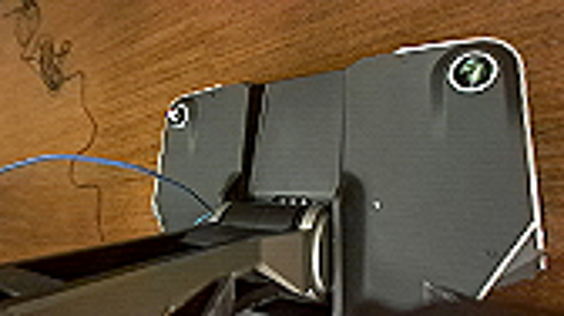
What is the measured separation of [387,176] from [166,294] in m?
0.321

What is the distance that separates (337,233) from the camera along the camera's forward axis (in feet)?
1.295

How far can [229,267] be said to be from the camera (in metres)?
0.264

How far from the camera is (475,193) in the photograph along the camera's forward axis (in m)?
0.376

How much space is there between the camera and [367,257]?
411mm

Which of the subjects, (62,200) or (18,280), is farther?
(62,200)

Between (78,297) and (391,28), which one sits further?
(391,28)

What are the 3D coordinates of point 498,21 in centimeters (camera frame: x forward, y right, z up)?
(54.2, 38.9, 24.4)

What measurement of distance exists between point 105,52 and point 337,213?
1.240 meters

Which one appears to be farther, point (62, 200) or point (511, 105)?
point (62, 200)

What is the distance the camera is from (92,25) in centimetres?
125.3

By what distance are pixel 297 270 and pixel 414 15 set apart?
1.904ft

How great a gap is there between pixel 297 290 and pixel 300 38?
2.031ft

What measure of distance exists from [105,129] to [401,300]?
1.117 metres

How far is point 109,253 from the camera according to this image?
0.867ft

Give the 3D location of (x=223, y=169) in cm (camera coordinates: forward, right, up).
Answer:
(57.3, -11.0, -2.3)

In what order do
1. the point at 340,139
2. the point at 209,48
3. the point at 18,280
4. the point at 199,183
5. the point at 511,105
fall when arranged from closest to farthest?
1. the point at 18,280
2. the point at 511,105
3. the point at 340,139
4. the point at 199,183
5. the point at 209,48

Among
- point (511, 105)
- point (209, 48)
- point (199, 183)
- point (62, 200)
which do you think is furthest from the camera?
point (62, 200)

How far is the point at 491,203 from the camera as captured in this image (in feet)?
1.199

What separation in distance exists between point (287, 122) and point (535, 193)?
0.375 meters

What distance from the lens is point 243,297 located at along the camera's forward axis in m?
0.333

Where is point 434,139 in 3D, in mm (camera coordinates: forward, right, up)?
(407, 206, 25)

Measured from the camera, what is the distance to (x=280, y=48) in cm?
79.7
